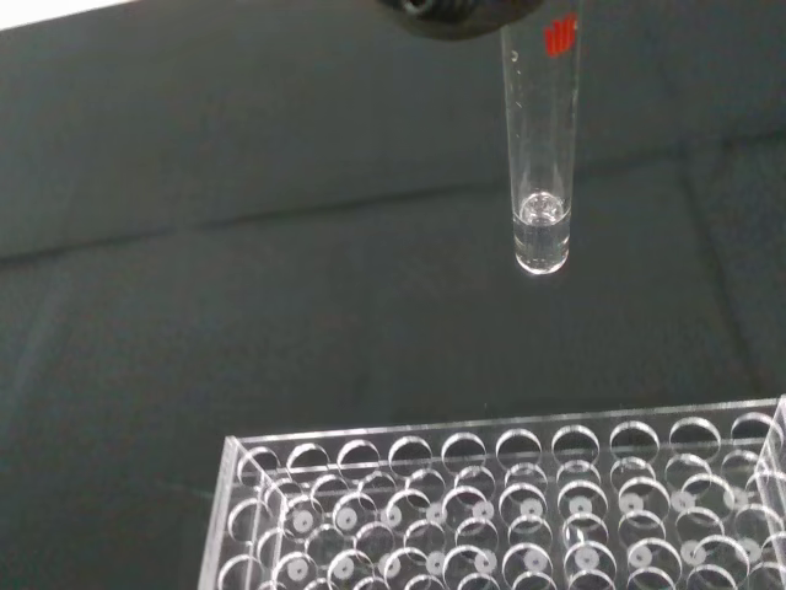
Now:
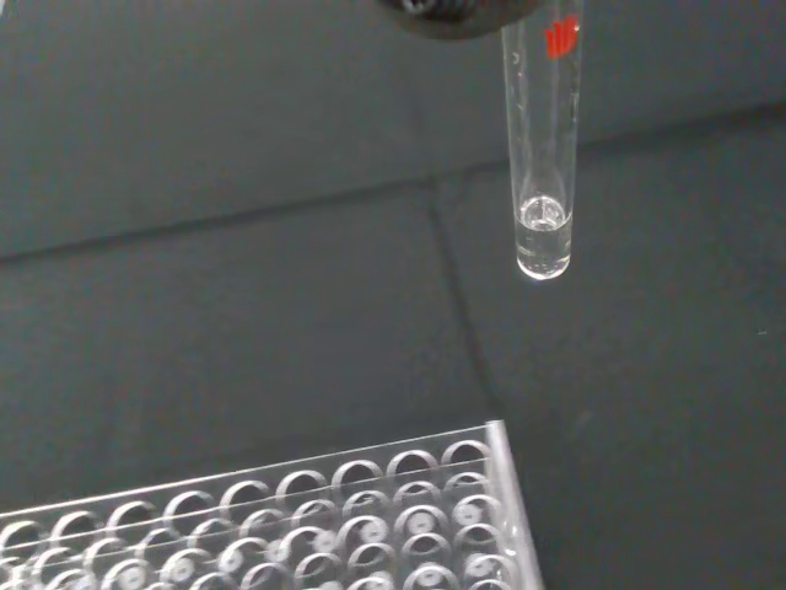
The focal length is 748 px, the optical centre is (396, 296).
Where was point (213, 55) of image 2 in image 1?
[463, 54]
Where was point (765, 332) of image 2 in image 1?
out of view
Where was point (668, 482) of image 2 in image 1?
out of view
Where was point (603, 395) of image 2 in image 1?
out of view
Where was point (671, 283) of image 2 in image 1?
out of view
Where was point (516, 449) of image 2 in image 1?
out of view
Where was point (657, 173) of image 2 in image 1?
out of view
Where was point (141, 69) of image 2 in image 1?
[396, 67]
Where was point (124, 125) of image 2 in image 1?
[380, 119]
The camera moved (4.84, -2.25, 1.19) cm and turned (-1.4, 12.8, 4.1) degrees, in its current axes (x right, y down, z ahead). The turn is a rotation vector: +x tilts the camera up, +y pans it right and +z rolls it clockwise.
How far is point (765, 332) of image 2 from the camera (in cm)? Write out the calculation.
In image 1: out of view, so can't triangulate
Estimated depth ≈ 41.7 cm
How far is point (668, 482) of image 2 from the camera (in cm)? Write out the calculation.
In image 1: out of view, so can't triangulate
Estimated depth ≈ 37.3 cm
